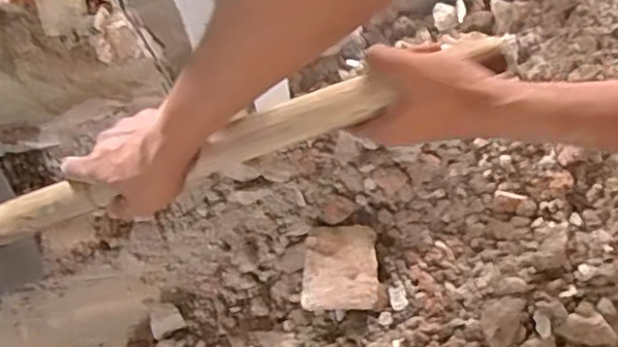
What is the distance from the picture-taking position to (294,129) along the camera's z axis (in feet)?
1.592

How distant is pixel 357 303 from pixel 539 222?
0.238m

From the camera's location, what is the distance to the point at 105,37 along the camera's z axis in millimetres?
679

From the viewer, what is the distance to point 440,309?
75.1 cm

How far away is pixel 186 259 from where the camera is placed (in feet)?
2.897

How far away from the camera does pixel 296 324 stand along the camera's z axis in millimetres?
814

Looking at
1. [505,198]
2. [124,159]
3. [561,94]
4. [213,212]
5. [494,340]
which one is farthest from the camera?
[213,212]

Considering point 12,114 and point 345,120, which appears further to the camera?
point 12,114

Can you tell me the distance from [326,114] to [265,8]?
17.4cm

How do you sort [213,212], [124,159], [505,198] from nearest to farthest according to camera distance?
[124,159] → [505,198] → [213,212]

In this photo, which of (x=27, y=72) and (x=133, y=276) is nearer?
(x=27, y=72)

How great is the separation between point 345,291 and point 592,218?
0.298 metres

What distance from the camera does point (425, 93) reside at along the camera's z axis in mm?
427

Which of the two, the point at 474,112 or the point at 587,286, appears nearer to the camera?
the point at 474,112

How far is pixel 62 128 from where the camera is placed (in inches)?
34.11

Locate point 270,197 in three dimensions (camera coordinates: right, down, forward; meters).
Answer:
(-0.053, 0.033, 0.844)

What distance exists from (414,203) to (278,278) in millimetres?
220

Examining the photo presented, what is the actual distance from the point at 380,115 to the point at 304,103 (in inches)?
2.35

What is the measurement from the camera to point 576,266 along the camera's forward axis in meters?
0.702

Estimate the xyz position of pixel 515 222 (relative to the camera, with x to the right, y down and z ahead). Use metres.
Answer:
(0.249, 0.059, 0.753)

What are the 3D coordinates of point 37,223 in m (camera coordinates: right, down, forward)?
(-0.243, 0.045, 0.557)

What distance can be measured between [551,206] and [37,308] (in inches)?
27.96

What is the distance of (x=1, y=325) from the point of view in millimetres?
884
